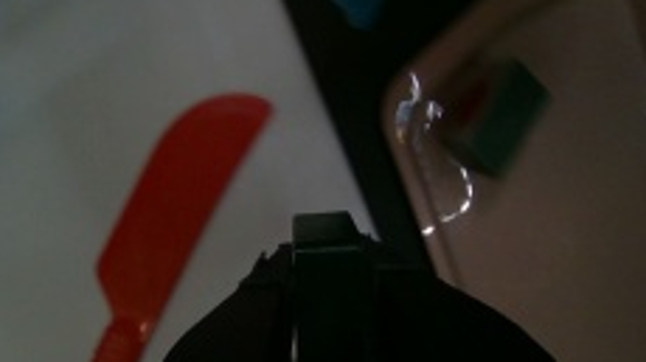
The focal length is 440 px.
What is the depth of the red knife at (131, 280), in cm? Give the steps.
Physical size: about 3.8 cm
Edges: (99, 263), (166, 298)
Apparent size = sqrt((166 - 99)^2 + (298 - 263)^2) = 76 px
Distance from the camera = focal length * physical size / apparent size = 440 * 3.8 / 76 = 22.0 cm
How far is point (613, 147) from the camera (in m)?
0.235
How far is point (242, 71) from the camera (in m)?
0.221
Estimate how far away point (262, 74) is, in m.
0.222
